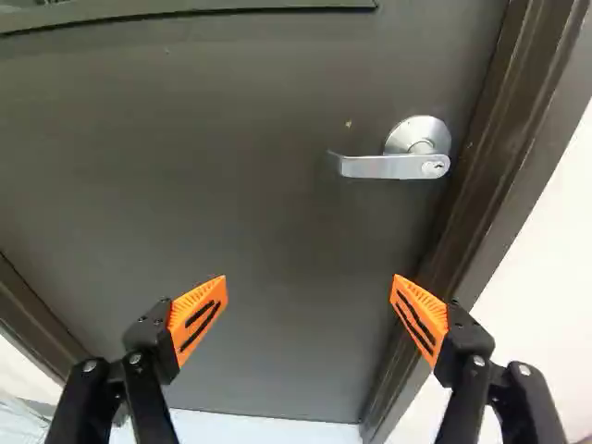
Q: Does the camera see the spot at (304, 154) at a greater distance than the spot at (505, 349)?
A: No.
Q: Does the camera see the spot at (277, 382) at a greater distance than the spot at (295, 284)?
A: Yes.
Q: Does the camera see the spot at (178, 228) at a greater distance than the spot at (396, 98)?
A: Yes.
